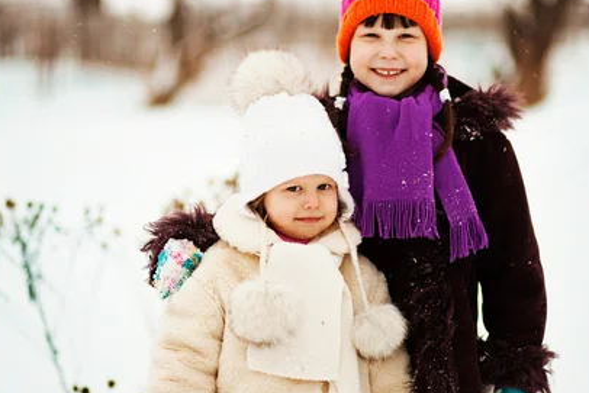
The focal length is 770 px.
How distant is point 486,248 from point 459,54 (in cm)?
1035

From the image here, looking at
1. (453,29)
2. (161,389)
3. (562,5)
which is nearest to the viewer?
(161,389)

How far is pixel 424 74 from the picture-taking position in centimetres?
197

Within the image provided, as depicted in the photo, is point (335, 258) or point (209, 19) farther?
point (209, 19)

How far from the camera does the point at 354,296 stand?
1.79 meters

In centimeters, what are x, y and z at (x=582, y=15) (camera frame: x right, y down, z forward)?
(421, -265, 1129)

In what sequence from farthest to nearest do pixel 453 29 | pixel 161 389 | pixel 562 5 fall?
pixel 453 29
pixel 562 5
pixel 161 389

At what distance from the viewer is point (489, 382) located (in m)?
1.94

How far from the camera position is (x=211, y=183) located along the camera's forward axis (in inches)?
122

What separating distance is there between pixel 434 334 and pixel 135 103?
10504 mm

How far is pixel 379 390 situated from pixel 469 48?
1079 centimetres

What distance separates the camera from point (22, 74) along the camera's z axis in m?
13.2

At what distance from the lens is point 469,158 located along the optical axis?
1923mm

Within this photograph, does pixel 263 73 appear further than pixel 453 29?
No

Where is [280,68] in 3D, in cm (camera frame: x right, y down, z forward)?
(-3, -31, 188)

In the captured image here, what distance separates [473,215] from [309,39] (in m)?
10.7

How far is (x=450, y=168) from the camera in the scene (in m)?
1.84

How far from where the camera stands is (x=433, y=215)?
5.86 ft

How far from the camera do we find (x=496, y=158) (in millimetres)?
1913

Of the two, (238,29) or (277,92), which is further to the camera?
(238,29)

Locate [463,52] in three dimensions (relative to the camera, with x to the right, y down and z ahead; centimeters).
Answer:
(260, -221, 1182)

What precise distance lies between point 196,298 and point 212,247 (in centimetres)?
16

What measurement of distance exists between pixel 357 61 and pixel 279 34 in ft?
35.1
